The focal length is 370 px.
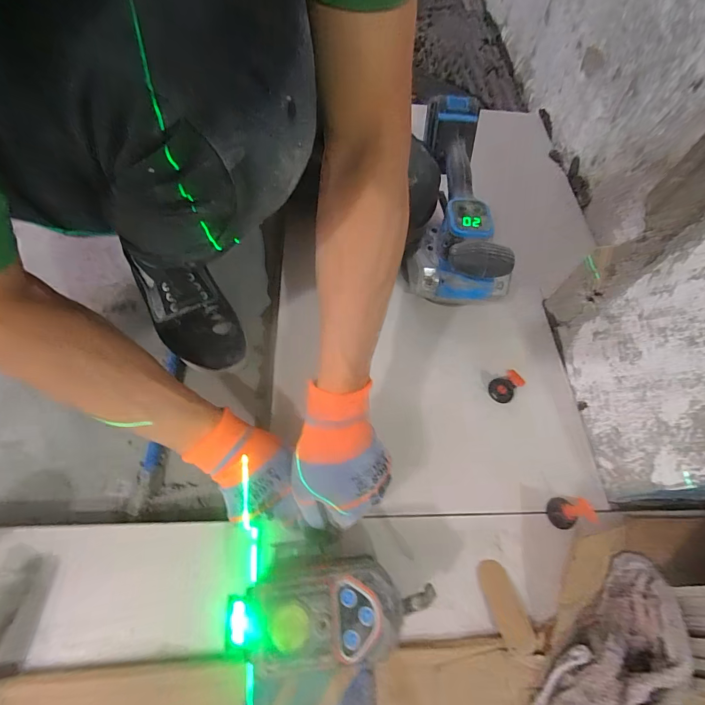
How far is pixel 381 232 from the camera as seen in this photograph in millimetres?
291

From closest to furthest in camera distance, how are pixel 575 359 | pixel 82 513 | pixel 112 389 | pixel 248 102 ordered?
pixel 248 102
pixel 112 389
pixel 82 513
pixel 575 359

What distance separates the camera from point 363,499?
0.310 m

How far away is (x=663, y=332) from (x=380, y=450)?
0.303 meters

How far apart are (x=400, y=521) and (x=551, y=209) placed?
641mm

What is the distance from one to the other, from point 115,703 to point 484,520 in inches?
15.04

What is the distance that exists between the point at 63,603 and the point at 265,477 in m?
0.220

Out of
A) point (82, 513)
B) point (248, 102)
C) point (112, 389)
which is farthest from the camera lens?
point (82, 513)

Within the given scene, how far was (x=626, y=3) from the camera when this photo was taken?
545 millimetres

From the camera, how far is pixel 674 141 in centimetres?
48.1

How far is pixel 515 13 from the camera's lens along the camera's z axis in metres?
0.845

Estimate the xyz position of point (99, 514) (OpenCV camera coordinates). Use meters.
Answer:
(-0.279, 0.178, 0.406)

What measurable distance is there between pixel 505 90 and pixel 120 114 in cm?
90.3

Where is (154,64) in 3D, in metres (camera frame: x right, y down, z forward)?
(-0.086, -0.125, 0.160)

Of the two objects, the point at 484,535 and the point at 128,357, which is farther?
the point at 484,535

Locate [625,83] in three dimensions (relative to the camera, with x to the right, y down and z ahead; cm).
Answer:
(41.0, -40.4, 55.3)

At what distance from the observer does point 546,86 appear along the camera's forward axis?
28.83 inches

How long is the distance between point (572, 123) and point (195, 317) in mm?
730

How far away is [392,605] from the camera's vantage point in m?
0.270

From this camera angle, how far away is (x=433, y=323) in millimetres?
520

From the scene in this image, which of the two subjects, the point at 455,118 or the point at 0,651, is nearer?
the point at 0,651

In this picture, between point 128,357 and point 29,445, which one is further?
point 29,445

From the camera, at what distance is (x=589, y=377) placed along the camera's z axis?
0.462 metres
